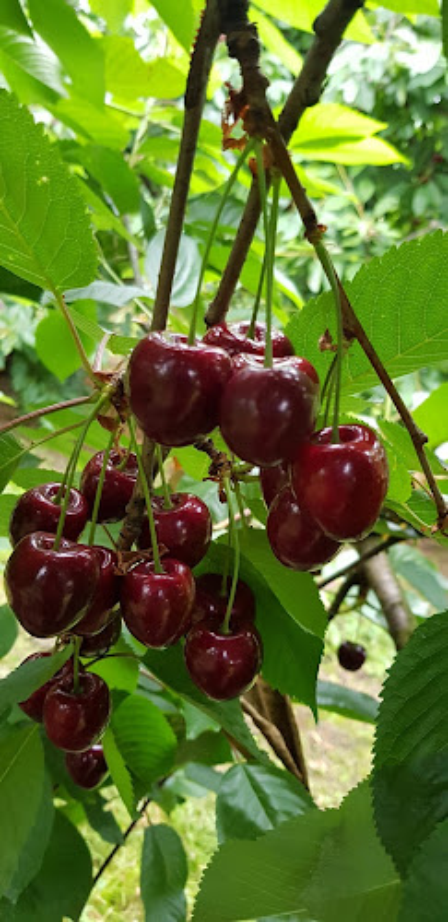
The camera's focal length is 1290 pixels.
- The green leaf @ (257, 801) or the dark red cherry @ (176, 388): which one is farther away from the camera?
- The green leaf.
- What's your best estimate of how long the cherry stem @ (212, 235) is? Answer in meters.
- 0.043 m.
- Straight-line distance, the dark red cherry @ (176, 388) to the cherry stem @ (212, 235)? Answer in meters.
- 0.039 m.
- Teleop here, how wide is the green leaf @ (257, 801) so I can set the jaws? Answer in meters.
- 0.032 m.
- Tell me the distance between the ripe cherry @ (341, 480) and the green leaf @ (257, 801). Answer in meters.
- 0.225 m.
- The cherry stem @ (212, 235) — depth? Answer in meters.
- 0.285 m.
